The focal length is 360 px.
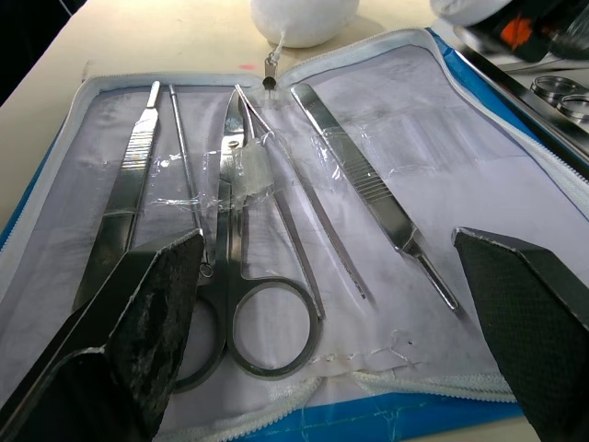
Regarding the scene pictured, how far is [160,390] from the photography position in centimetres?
6.7

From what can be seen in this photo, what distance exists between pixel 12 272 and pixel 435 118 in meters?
0.147

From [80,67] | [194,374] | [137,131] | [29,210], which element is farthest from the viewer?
[80,67]

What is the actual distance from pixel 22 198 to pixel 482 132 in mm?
163

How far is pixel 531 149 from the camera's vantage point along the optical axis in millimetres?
123

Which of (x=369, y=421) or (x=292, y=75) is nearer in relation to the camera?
(x=369, y=421)

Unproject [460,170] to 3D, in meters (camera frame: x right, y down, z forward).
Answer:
(0.055, -0.016, 0.121)

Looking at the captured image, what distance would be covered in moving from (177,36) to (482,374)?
0.245 metres

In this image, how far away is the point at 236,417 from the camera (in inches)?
3.05

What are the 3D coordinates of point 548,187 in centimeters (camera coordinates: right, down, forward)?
(8.0, -1.0, 11.3)

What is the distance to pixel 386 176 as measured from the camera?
0.402 feet

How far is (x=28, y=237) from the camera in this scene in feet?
0.338

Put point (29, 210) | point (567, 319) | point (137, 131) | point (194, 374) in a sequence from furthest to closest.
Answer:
point (137, 131) → point (29, 210) → point (194, 374) → point (567, 319)

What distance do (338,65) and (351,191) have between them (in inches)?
3.43

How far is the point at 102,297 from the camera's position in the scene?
0.058 metres

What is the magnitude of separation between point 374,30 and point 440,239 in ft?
0.512

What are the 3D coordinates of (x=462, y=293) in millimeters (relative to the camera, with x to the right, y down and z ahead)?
(44, 20, 94)

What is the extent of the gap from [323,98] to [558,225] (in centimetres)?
10.2

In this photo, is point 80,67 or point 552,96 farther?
point 80,67

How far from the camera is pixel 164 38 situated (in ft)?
0.752

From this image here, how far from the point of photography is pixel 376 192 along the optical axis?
116 mm

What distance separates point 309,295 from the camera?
98mm

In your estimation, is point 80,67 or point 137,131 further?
point 80,67
